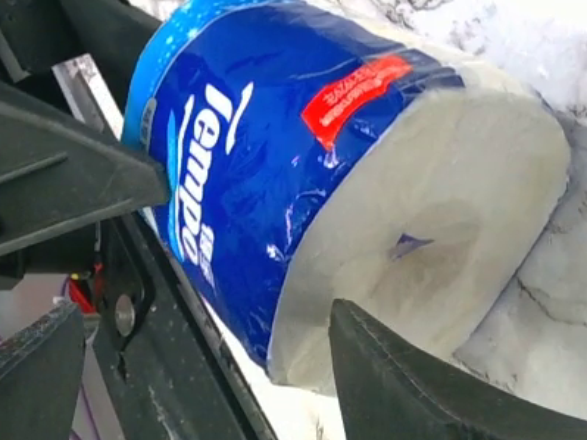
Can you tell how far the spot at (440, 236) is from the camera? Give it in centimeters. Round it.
I'd say 16 cm.
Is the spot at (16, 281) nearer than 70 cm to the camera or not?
yes
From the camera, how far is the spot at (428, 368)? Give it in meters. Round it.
Approximately 0.10 m.
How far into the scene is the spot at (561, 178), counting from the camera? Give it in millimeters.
Approximately 180 mm.
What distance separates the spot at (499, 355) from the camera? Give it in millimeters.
The camera is 206 mm from the spot at (499, 355).
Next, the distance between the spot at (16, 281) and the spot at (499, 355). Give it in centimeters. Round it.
Around 33 cm, point to point.
